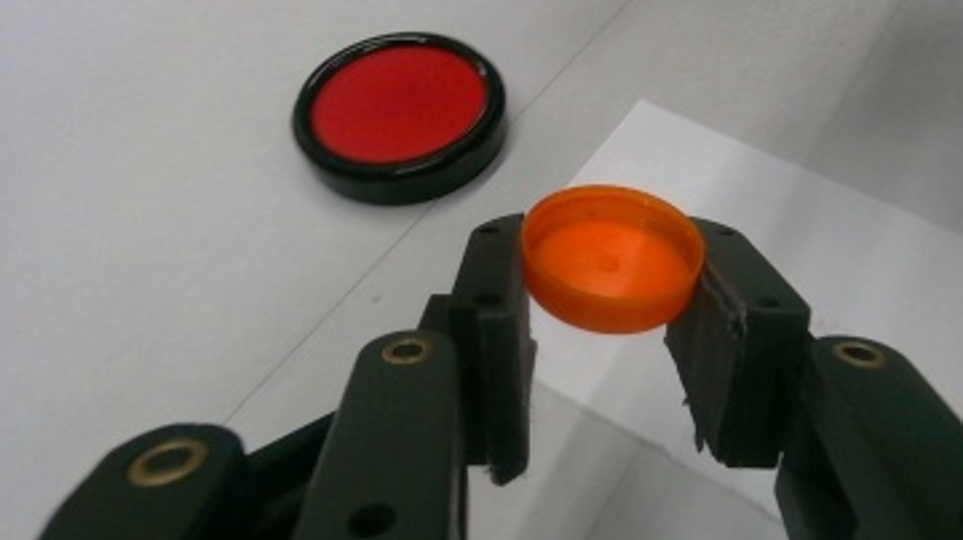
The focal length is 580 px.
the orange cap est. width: 2.3 centimeters
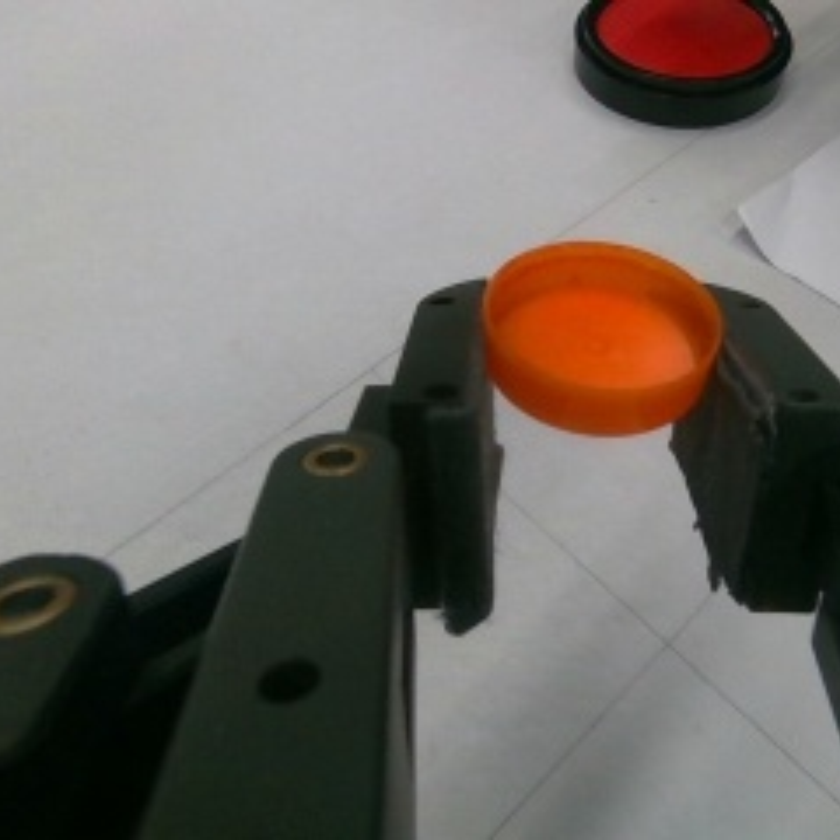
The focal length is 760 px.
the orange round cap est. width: 3.2 centimeters
